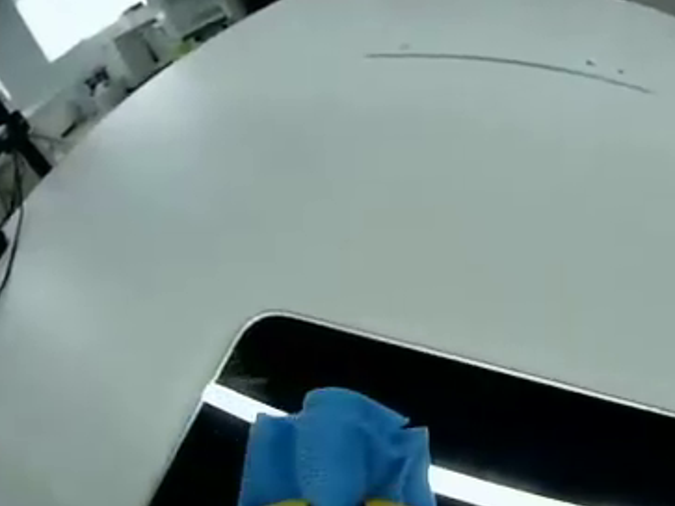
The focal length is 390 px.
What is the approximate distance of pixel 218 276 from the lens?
0.21 meters

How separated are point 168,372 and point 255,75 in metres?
0.39

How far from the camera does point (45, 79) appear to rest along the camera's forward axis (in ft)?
10.81

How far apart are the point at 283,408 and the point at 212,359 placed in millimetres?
50

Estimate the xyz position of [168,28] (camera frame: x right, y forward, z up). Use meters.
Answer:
(-1.344, 2.684, 1.953)

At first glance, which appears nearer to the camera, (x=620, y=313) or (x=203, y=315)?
(x=620, y=313)

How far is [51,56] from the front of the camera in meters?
3.24

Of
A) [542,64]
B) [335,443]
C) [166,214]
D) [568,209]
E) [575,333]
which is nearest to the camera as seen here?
[335,443]

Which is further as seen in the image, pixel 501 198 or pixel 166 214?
pixel 166 214

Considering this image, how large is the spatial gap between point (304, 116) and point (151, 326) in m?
0.21

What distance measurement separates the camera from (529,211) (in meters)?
0.19

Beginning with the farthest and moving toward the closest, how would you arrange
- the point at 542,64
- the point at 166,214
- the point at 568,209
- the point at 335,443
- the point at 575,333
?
1. the point at 542,64
2. the point at 166,214
3. the point at 568,209
4. the point at 575,333
5. the point at 335,443

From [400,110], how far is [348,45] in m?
0.22

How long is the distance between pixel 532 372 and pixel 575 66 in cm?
34.7

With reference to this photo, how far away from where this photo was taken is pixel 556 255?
17.1cm

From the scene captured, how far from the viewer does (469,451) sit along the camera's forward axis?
0.12 metres

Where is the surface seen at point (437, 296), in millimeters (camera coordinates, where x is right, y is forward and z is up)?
(45, 172, -19)

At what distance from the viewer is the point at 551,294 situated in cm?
15.8

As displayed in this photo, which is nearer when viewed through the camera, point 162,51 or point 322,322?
point 322,322

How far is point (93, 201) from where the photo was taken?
1.129ft

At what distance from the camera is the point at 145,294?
0.730 feet

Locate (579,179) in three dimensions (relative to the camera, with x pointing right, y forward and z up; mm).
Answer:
(145, 204, 51)

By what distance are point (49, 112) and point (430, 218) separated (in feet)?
16.50
